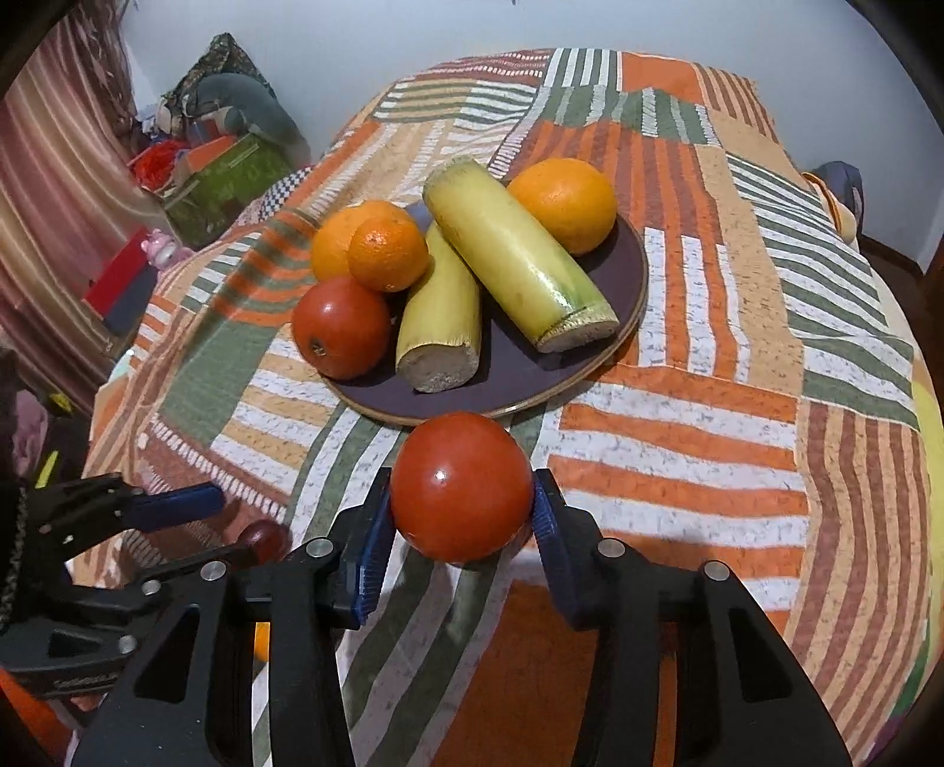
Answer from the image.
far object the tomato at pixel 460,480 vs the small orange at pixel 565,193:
the small orange
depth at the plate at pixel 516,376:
15 cm
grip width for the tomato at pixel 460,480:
4 cm
